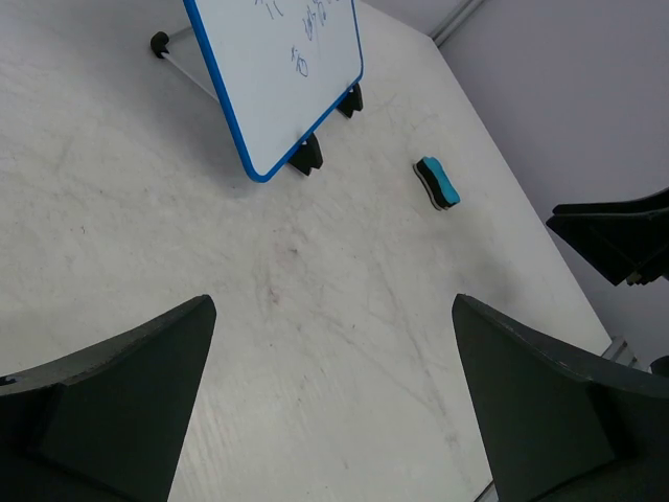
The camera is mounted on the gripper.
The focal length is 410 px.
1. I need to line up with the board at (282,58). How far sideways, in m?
0.043 metres left
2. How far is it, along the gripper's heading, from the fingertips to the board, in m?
Around 0.255 metres
